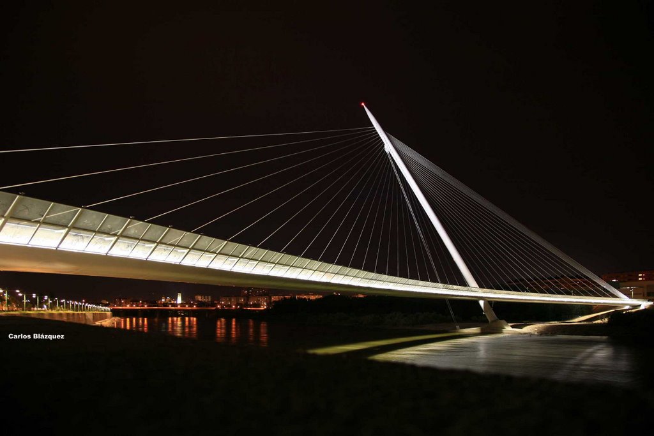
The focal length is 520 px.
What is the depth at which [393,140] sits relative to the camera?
5056cm

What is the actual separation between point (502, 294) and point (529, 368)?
3273cm

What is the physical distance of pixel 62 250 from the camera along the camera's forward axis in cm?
1827

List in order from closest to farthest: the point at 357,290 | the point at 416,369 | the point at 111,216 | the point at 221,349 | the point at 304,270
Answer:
the point at 416,369
the point at 221,349
the point at 111,216
the point at 304,270
the point at 357,290

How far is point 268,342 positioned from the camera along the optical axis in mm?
38156

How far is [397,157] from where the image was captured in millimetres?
48031

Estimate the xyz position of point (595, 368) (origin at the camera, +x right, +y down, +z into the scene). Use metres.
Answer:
(10.96, 6.12, 21.06)

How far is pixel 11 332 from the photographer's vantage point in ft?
60.8

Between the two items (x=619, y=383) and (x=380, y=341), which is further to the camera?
(x=380, y=341)

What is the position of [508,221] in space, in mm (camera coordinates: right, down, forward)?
(18668, 394, 53031)

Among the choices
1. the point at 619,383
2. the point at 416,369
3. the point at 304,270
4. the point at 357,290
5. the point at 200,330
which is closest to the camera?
the point at 416,369

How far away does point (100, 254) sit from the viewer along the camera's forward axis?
19641 mm

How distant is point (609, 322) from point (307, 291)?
28.5 m

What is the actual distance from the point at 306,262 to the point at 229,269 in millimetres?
5427

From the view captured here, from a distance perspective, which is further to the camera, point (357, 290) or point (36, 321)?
point (357, 290)

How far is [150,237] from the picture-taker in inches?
819

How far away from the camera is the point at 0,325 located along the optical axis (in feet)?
76.5

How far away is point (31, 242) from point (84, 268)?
5.60 meters

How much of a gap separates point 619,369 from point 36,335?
854 inches

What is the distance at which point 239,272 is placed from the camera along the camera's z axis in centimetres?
2689

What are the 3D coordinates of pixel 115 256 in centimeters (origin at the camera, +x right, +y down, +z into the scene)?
(-834, 153, 2033)

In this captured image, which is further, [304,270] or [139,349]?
[304,270]

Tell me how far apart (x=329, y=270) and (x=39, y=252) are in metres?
18.0
